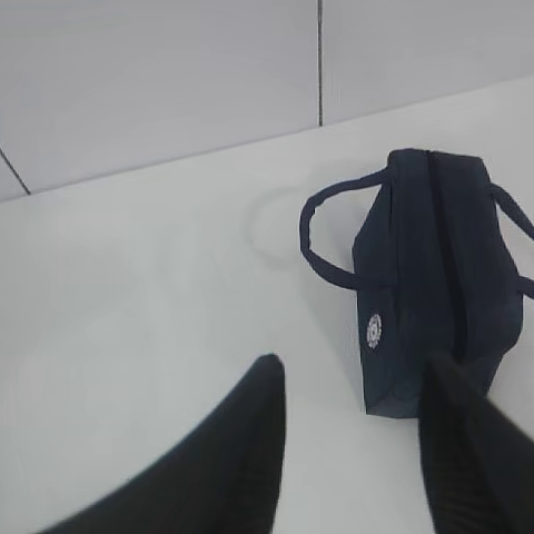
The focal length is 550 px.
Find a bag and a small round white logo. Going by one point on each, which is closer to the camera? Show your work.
Bag: pixel (437, 279), depth ≈ 46.9 cm
Small round white logo: pixel (375, 329), depth ≈ 53.6 cm
Compare the depths: 46.9 < 53.6
Closer: bag
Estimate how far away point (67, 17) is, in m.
0.578
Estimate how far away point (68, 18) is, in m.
0.579
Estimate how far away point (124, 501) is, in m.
0.066
